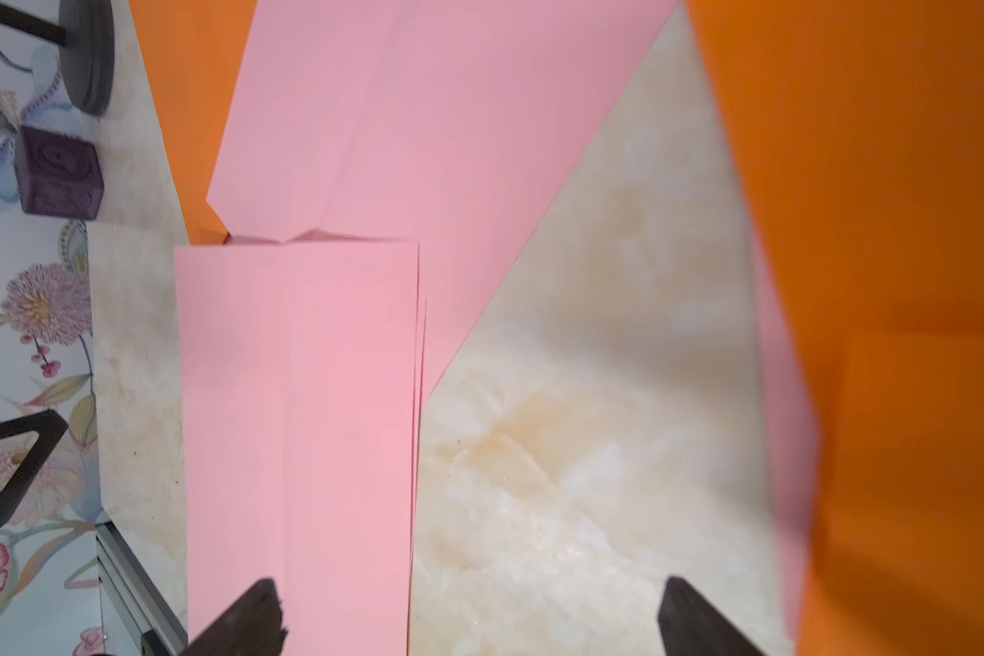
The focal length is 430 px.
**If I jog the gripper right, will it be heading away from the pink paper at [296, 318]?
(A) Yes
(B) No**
(A)

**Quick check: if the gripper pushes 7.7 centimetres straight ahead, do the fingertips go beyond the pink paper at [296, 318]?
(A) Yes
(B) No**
(B)

